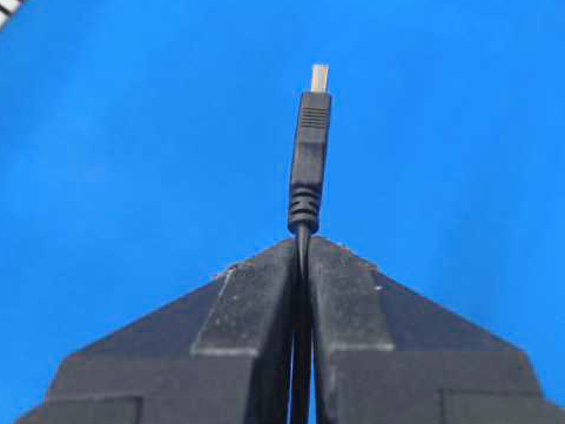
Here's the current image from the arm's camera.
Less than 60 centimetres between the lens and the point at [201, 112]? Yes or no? yes
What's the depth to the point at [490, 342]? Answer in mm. ~95 millimetres
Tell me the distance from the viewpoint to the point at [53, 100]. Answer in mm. ~279 millimetres
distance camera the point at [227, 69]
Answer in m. ~0.29 metres
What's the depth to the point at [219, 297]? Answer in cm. ~12 centimetres
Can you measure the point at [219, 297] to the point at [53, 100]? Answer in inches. ~7 inches
